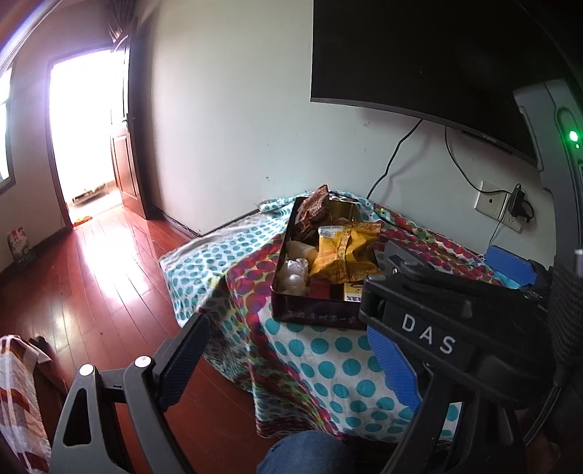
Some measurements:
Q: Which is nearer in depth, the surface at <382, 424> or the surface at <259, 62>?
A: the surface at <382, 424>
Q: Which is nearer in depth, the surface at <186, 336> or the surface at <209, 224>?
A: the surface at <186, 336>
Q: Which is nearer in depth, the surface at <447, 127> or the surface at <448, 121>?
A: the surface at <448, 121>
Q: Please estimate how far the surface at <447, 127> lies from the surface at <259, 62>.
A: about 69 cm
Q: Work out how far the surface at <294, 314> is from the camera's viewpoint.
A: about 29 cm
